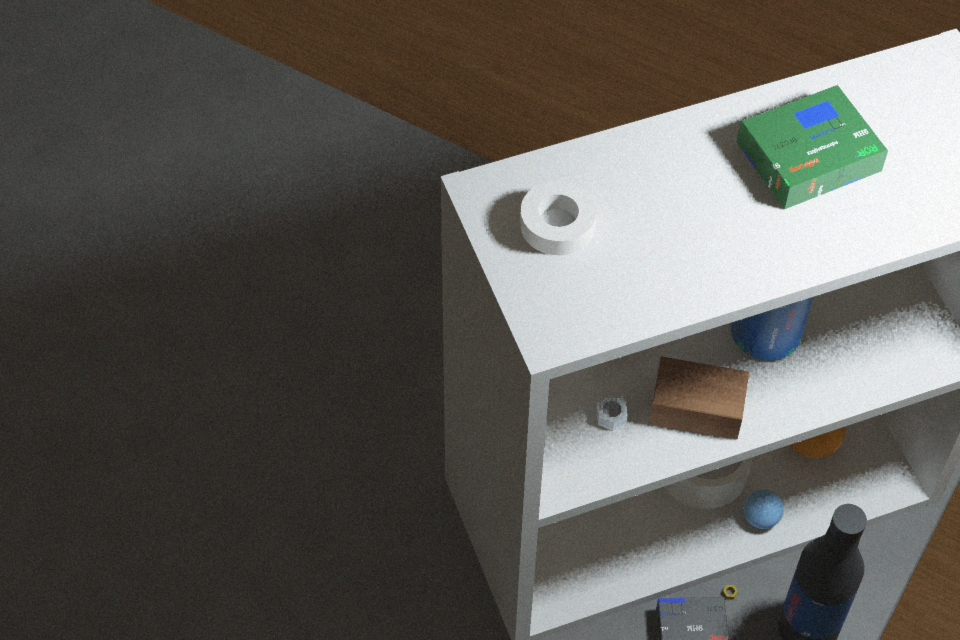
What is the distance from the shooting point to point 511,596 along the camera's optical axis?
1.72 meters

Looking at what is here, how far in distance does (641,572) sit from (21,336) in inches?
28.42

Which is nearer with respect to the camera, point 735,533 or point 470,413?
point 470,413

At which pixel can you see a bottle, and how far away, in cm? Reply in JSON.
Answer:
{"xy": [825, 580], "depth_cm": 165.9}

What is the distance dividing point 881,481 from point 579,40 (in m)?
1.46

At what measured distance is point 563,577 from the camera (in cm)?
180.9

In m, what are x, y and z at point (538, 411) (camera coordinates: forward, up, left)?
(1.412, -0.071, -0.046)

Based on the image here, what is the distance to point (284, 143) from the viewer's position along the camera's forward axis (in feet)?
7.00

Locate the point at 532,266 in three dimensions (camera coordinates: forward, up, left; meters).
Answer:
(1.418, 0.042, -0.041)

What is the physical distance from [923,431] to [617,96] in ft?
4.49

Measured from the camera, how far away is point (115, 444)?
6.255ft

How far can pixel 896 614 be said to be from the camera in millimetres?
2558

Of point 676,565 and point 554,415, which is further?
point 676,565

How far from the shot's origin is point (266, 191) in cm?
209.5

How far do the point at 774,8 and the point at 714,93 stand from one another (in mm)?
231

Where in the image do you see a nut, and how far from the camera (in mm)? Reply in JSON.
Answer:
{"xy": [614, 405], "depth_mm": 1626}

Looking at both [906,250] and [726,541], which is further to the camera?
[726,541]

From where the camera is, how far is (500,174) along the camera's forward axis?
57.80 inches

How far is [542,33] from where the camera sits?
10.381ft
